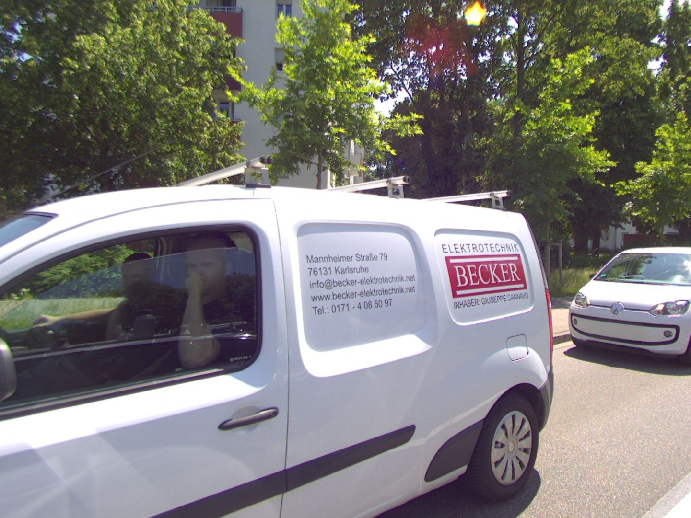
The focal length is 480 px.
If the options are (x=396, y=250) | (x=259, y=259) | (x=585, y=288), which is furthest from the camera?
(x=585, y=288)

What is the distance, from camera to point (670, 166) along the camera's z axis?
16.9 metres

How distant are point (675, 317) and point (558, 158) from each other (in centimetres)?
722

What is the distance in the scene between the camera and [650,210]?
17482 millimetres

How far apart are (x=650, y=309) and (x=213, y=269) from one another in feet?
19.6

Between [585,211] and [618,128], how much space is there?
447 cm

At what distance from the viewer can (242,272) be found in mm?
1997

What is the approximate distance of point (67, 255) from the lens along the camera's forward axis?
1577 mm

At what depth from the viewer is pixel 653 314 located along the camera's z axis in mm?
5832

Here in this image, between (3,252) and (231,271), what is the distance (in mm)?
826

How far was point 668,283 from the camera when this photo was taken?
20.1 feet

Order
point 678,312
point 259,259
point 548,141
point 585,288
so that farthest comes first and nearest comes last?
point 548,141 > point 585,288 > point 678,312 > point 259,259

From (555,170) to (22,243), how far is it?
12761 mm

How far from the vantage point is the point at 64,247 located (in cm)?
159

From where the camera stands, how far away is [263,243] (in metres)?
1.95

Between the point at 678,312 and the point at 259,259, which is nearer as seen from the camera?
the point at 259,259

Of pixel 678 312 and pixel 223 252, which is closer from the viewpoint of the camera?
pixel 223 252

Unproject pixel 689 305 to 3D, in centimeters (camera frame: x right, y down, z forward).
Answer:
(425, 55, 569)

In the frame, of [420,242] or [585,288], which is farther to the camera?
[585,288]

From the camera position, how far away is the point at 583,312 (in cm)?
654

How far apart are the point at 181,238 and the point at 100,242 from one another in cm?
28

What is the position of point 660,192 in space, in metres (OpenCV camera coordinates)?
(12.18, -2.49, 17.73)

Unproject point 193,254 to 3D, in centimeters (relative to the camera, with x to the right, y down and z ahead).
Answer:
(-62, -2, 197)
